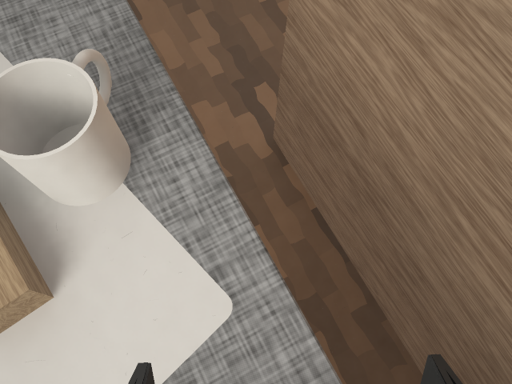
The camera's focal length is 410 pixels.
**Question:** What is the current distance between the fingertips and the mug?
**Answer:** 13.4 inches

**Question:** Is the spot at (134, 199) at a distance of less than 7 inches from the tips of the gripper fingers?
**Answer:** No

**Question:** L/R offset to the spot at (2, 346) from the tips?
**Answer:** Left by 7.9 inches

**Question:** For the next grasp on the spot at (15, 213), shift left or shift right?
**Answer:** Left

